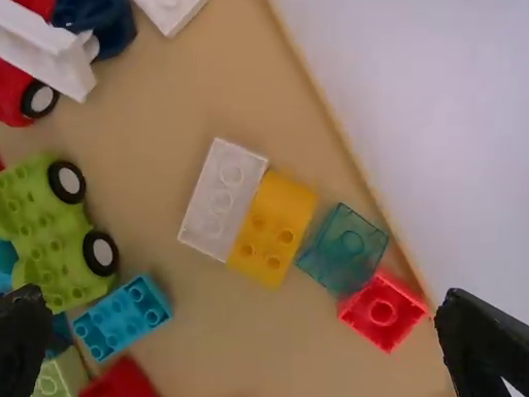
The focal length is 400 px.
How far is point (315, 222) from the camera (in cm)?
22.4
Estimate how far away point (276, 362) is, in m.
0.244
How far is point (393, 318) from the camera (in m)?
0.202
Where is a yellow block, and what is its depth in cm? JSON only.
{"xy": [274, 227], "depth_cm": 21.0}
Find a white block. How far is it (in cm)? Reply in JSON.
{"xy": [223, 198], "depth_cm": 22.5}
